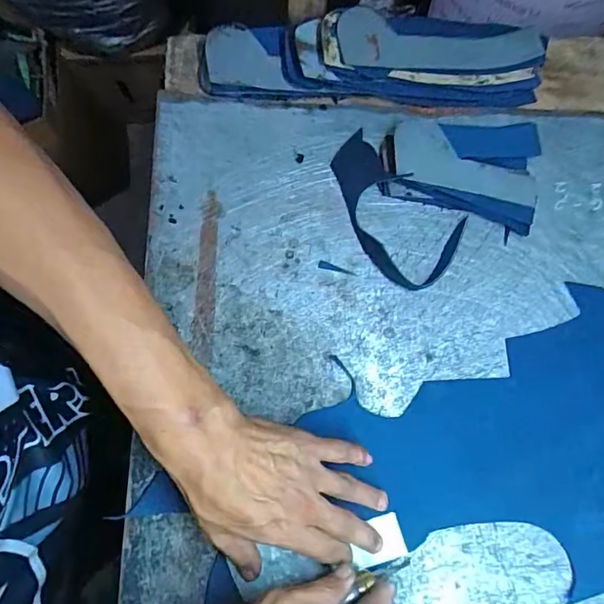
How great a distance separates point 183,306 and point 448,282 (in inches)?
9.29

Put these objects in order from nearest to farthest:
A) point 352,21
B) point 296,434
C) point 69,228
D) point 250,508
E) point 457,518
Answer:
point 69,228
point 250,508
point 296,434
point 457,518
point 352,21

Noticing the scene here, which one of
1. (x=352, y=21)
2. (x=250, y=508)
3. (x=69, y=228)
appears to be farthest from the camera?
(x=352, y=21)

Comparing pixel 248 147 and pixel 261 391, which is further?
pixel 248 147

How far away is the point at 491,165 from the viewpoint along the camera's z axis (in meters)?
0.457

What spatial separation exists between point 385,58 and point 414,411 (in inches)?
12.43

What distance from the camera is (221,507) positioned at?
0.306 metres

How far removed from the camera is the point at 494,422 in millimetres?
413

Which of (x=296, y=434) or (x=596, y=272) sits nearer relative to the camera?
(x=296, y=434)

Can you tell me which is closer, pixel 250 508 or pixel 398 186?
pixel 250 508

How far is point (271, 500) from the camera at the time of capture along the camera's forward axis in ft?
1.032

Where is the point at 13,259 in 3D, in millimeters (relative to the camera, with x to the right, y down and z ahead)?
(-152, -22, 256)

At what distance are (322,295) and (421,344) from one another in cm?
9.7

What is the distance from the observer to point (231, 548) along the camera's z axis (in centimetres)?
33.9

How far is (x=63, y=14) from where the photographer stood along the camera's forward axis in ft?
3.620

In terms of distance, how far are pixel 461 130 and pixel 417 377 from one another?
235mm

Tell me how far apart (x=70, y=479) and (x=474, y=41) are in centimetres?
56.2

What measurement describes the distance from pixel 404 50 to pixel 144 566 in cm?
48.5

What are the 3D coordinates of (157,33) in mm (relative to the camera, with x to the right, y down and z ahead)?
(-363, -673, 1222)

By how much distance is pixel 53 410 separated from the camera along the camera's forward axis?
48.1 cm

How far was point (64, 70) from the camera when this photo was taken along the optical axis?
1.321m

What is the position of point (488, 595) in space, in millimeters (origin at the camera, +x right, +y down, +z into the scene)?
(144, 226, 377)

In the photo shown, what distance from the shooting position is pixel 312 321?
16.78 inches
